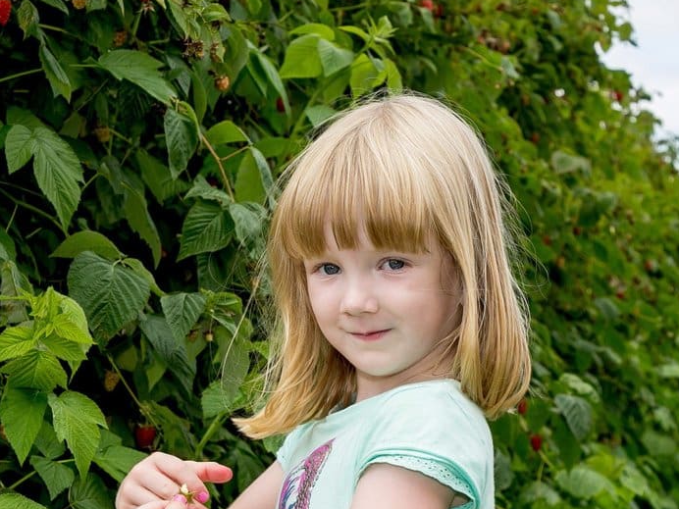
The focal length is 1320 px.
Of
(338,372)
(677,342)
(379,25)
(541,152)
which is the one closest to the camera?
(338,372)

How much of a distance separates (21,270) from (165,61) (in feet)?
1.25

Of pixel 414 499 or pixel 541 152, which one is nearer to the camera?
pixel 414 499

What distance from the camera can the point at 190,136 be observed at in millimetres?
1980

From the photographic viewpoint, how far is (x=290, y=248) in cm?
137

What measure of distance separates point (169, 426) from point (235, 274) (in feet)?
0.89

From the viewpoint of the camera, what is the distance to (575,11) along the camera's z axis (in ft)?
12.2

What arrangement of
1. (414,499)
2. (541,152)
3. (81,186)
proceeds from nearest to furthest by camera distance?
(414,499) < (81,186) < (541,152)

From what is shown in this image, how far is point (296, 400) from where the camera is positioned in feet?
4.96

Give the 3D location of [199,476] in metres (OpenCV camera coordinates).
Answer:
(-0.14, 0.22, 1.27)

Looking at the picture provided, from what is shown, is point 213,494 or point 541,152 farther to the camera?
point 541,152

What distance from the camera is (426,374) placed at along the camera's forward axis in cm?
135

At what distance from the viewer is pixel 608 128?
4.66m

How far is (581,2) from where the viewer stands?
378 centimetres

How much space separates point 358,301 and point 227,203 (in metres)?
0.70

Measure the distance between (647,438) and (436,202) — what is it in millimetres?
3376

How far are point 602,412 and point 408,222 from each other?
290 cm

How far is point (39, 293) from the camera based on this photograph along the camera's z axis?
1.91m

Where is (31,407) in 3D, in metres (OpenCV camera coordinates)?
(-0.36, 0.18, 1.56)

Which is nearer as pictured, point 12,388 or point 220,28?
point 12,388

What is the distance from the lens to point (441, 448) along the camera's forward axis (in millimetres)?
1185

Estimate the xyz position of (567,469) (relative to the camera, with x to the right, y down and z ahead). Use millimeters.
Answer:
(540, 507, 3077)

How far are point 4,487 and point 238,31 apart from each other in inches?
32.8
